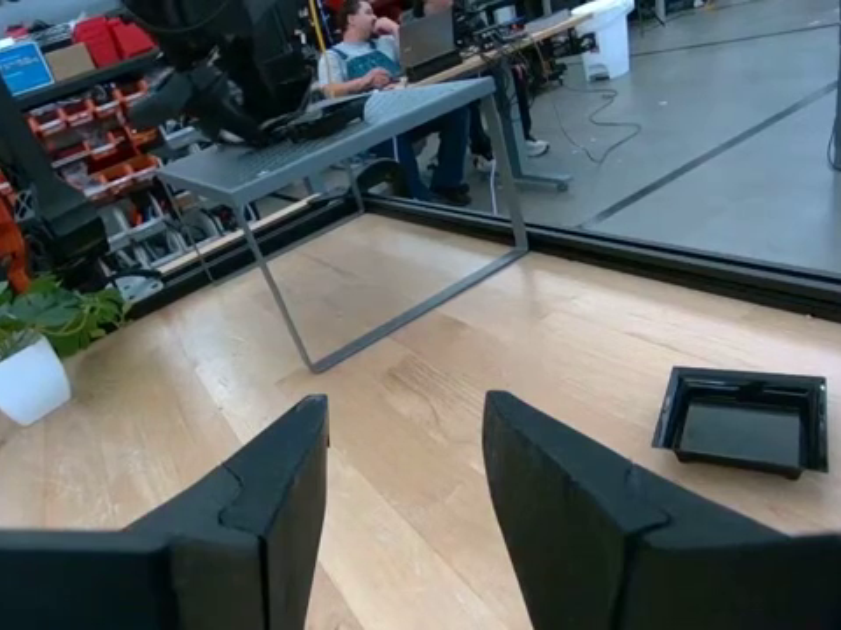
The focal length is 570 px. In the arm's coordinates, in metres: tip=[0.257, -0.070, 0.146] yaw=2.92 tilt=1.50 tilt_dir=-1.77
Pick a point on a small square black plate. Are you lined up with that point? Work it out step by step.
Small square black plate: pixel (742, 419)
Going straight down, the gripper lands: below the image
Gap right in the image ≈ 0.134 m
Gap up in the image ≈ 0.130 m
Image right, in the arm's axes = (cos(yaw), sin(yaw)) = (cos(2.92), sin(2.92)) = (-0.976, 0.220)
Image up, in the arm's axes = (-sin(yaw), cos(yaw)) = (-0.220, -0.976)
Move = gap right × image right + gap up × image up = 0.134 × (-0.976, 0.220) + 0.130 × (-0.220, -0.976) = (-0.159, -0.097) m
Goal = tip + move = (0.257, -0.070) + (-0.159, -0.097) = (0.098, -0.167) m
Distance to move = √((-0.159)² + (-0.097)²) = 0.186 m
Lined up (within 0.02 m)? 0.186 ≥ 0.02, so no
